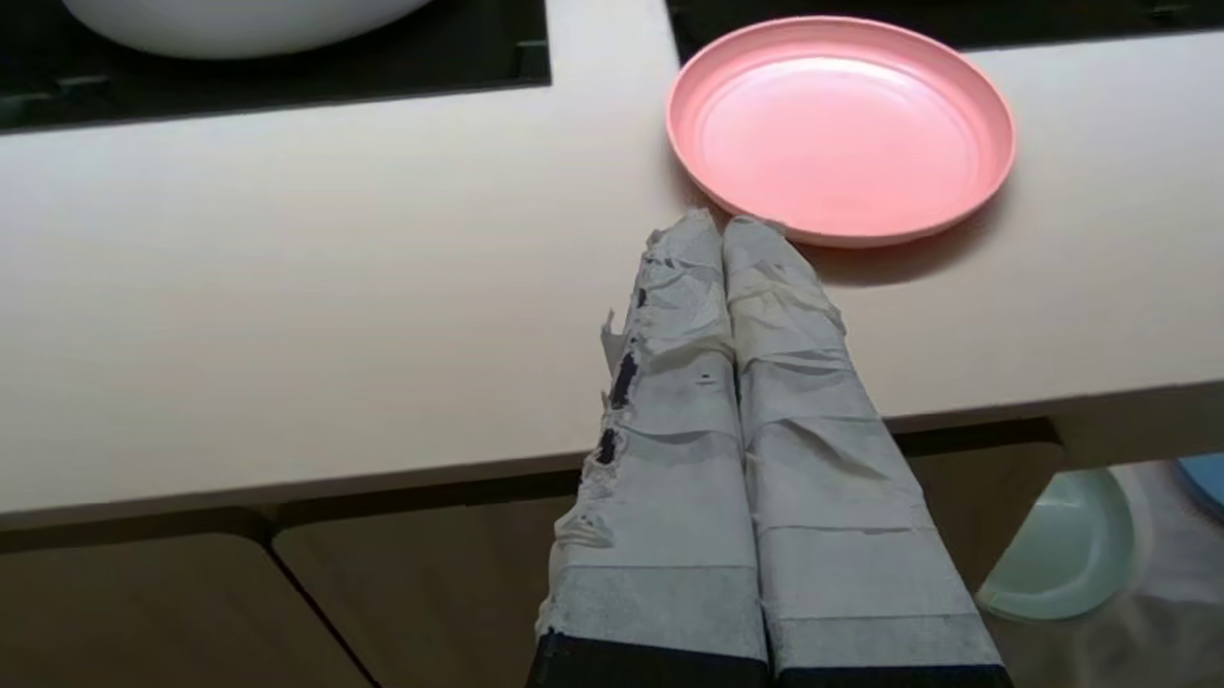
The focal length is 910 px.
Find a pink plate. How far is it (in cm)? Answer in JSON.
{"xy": [838, 120], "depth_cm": 54.9}
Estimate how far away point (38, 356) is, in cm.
44.9
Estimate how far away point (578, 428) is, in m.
0.41
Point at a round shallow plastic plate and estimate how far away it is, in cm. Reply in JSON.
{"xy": [1060, 571], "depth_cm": 79.1}
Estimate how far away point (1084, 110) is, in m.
0.56
